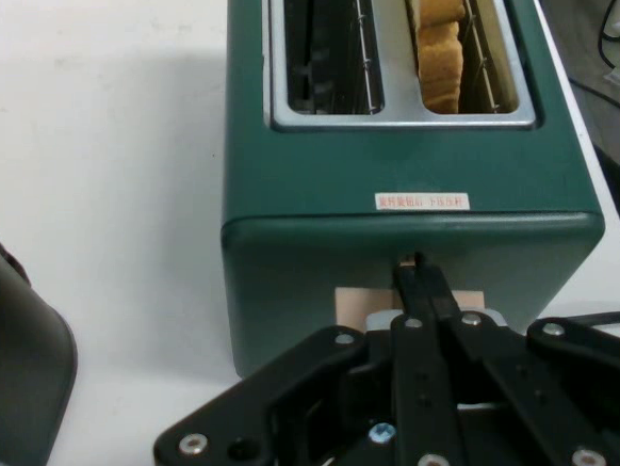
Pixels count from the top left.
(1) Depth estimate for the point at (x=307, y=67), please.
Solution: 35.8 cm
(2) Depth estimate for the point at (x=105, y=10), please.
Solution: 46.5 cm
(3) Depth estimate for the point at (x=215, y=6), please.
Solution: 47.3 cm
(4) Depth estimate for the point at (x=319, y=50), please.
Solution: 35.1 cm
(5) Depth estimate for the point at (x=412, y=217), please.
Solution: 20.2 cm
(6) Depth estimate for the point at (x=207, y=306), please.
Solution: 35.0 cm
